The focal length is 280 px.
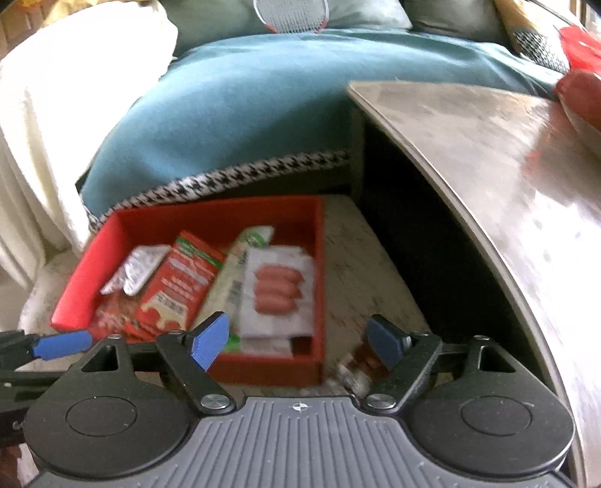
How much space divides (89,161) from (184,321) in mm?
273

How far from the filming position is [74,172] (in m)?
0.27

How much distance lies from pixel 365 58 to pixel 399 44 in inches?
9.25

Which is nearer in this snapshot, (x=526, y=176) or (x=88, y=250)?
(x=526, y=176)

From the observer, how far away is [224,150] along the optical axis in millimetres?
296

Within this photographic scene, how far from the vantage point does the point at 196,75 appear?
15.26 inches

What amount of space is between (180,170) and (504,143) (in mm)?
331

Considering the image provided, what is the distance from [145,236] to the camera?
343mm

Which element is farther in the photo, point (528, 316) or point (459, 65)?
point (459, 65)

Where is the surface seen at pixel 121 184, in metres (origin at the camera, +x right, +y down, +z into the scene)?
(-0.221, -0.087, 0.292)

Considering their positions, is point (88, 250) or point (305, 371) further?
point (88, 250)

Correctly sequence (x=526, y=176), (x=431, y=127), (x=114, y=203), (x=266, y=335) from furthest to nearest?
1. (x=114, y=203)
2. (x=266, y=335)
3. (x=431, y=127)
4. (x=526, y=176)

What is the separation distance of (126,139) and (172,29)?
21.14 inches

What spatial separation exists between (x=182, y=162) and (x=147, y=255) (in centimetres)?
11.5

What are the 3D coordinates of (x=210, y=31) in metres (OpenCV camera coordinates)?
(-0.239, -0.608, 0.557)

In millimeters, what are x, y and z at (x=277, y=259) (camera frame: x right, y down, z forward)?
(-21, 5, 279)

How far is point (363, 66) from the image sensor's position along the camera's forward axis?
0.978 feet

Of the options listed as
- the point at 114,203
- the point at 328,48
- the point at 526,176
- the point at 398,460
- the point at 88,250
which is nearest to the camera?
the point at 398,460

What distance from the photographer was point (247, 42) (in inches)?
21.90

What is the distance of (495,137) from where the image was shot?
18.5cm

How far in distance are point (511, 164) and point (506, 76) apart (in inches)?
14.44

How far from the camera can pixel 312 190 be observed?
1.211ft

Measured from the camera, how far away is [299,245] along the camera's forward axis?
0.33m
